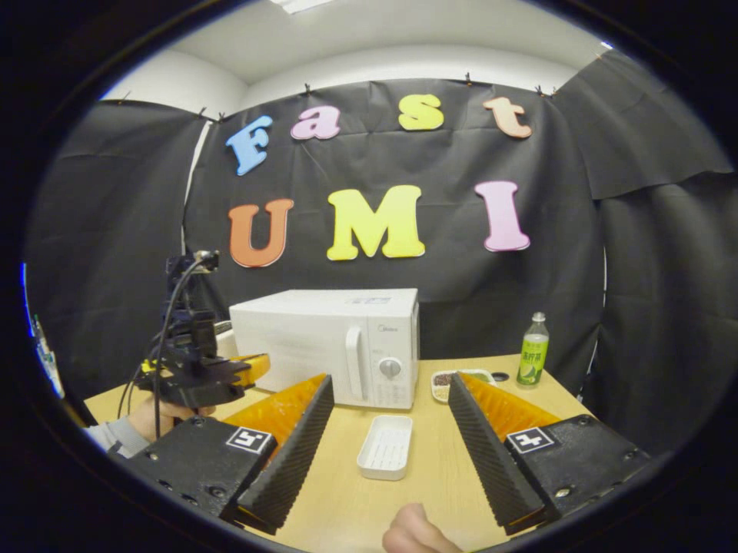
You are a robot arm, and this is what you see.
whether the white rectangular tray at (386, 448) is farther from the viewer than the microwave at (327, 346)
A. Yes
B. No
B
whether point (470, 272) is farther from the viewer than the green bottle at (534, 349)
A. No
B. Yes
B
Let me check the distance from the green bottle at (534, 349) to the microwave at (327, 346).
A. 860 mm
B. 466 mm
B
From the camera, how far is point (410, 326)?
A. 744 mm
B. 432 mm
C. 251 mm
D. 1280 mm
B
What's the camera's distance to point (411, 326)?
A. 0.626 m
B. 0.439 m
B
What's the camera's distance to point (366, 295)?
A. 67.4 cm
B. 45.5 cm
A
